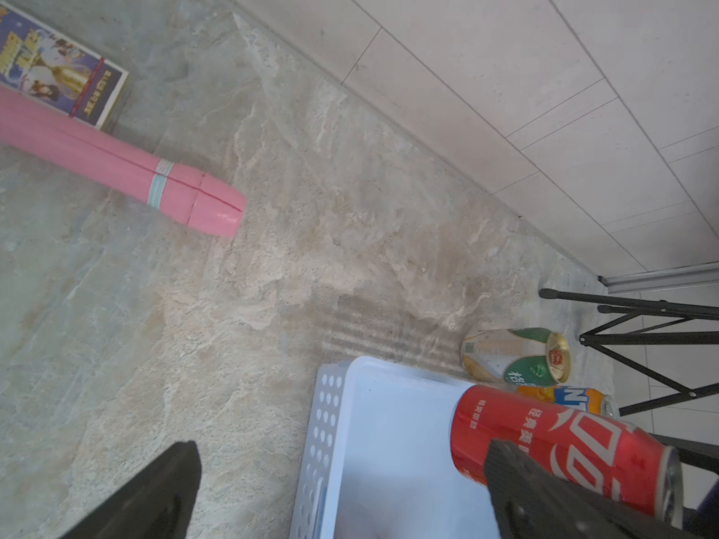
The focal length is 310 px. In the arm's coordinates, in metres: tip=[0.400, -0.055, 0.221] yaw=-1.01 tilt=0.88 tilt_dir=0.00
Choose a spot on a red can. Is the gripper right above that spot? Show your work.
Red can: pixel (596, 451)
Spot straight below the gripper: (214, 391)
Error right in the picture ≈ 0.151 m
Error up in the picture ≈ -0.018 m
Picture right, in the arm's axes = (cos(yaw), sin(yaw)) = (cos(-1.01), sin(-1.01)) = (0.532, -0.847)
Picture up, in the arm's axes = (-sin(yaw), cos(yaw)) = (0.847, 0.532)
Move = error right × picture right + error up × picture up = 0.151 × (0.532, -0.847) + (-0.018) × (0.847, 0.532) = (0.065, -0.137) m
Goal = tip + move = (0.400, -0.055) + (0.065, -0.137) = (0.465, -0.192) m
Length of the move = √(0.065² + (-0.137)²) = 0.152 m
Lined up (within 0.02 m)? 0.152 ≥ 0.02, so no
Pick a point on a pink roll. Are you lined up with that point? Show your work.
Pink roll: pixel (133, 165)
Spot straight below the gripper: (214, 391)
Error right in the picture ≈ -0.077 m
Error up in the picture ≈ 0.154 m
Picture right, in the arm's axes = (cos(yaw), sin(yaw)) = (cos(-1.01), sin(-1.01)) = (0.532, -0.847)
Picture up, in the arm's axes = (-sin(yaw), cos(yaw)) = (0.847, 0.532)
Move = error right × picture right + error up × picture up = -0.077 × (0.532, -0.847) + 0.154 × (0.847, 0.532) = (0.089, 0.147) m
Goal = tip + move = (0.400, -0.055) + (0.089, 0.147) = (0.489, 0.092) m
Length of the move = √(0.089² + 0.147²) = 0.172 m
Lined up (within 0.02 m)? 0.172 ≥ 0.02, so no
